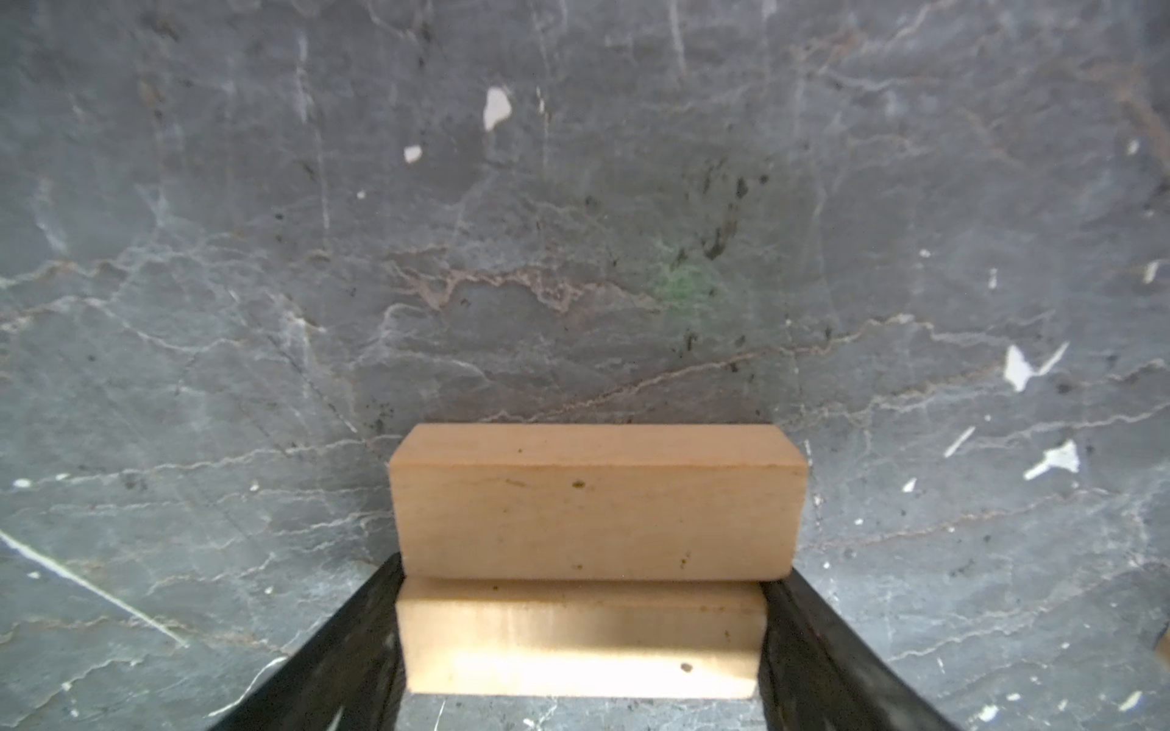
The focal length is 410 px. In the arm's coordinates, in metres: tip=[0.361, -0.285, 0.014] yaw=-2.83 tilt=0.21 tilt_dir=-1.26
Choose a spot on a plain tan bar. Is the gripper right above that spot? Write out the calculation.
Plain tan bar: at (579, 638)
Where the gripper would land: (580, 582)
Gap right in the picture: about -0.001 m
Gap up in the picture: about 0.001 m
Picture right, in the arm's axes = (cos(yaw), sin(yaw)) = (cos(-2.83), sin(-2.83)) = (-0.952, -0.307)
Picture up, in the arm's axes = (-sin(yaw), cos(yaw)) = (0.307, -0.952)
Move = gap right * picture right + gap up * picture up = -0.001 * (-0.952, -0.307) + 0.001 * (0.307, -0.952) = (0.001, -0.001) m
New position = tip + move = (0.361, -0.285) + (0.001, -0.001) = (0.362, -0.286) m
Distance to move = sqrt(0.001^2 + (-0.001)^2) = 0.001 m
Lined up (within 0.02 m)? 0.001 < 0.02, so yes
